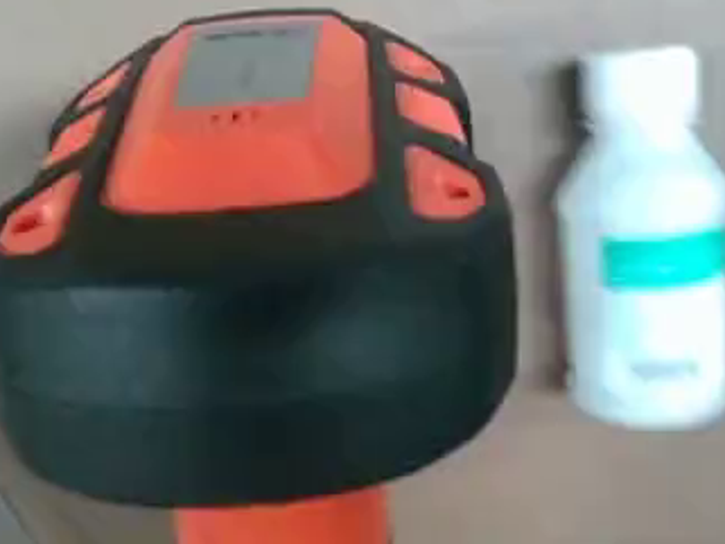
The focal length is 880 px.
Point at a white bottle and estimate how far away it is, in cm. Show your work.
Position in the image: (647, 202)
Opposite edges: (647, 50), (647, 427)
Span in pixels = 427 − 50 = 377 px
Actual span ≈ 10.0 cm
Distance = focal length × actual span ÷ span in pixels = 880 × 10.0 ÷ 377 = 23.3 cm
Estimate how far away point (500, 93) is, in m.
0.250
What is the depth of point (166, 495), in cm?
8.2
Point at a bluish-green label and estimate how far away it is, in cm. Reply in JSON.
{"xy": [692, 258], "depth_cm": 22.2}
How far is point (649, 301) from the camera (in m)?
0.228
